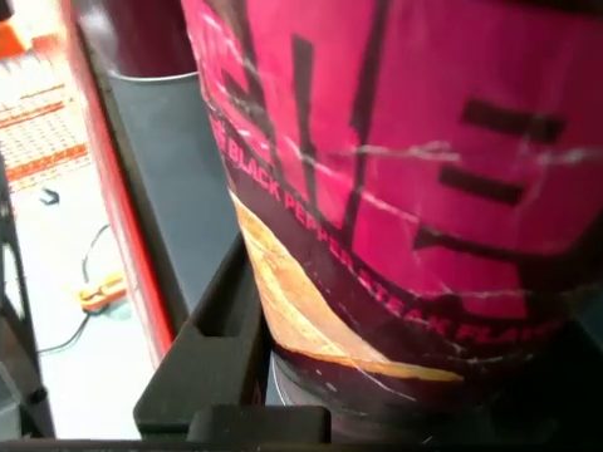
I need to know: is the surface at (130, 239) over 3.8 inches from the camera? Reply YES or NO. YES
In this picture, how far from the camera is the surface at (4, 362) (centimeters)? 32.2 centimeters
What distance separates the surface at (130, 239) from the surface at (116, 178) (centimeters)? 4.5 centimeters
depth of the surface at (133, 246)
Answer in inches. 8.1 inches
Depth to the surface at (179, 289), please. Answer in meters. 0.192 meters
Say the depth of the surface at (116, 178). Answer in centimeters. 23.6 centimeters
